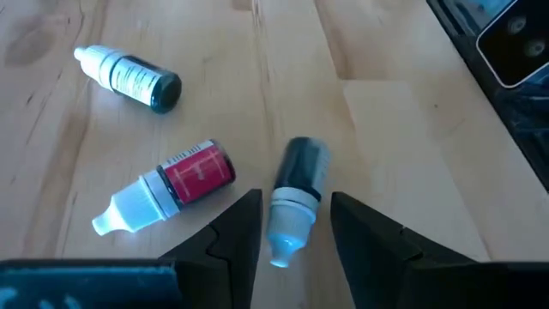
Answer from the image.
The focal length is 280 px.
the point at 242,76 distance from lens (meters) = 0.150
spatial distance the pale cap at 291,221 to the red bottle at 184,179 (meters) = 0.040
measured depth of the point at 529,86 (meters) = 0.158
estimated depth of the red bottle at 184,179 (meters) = 0.096
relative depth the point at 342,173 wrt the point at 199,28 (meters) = -0.032
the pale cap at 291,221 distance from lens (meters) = 0.099
